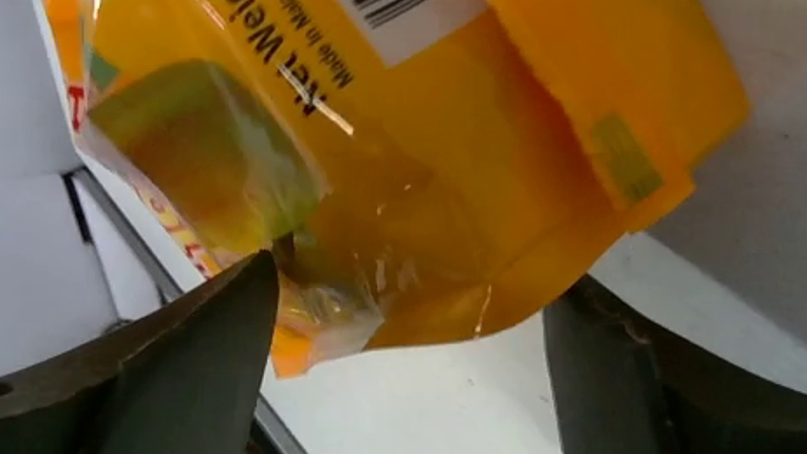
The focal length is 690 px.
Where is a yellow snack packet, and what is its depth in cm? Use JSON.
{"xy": [400, 48], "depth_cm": 9.3}
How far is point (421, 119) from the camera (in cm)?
9.1
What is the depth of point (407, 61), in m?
0.093
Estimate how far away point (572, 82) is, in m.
0.093
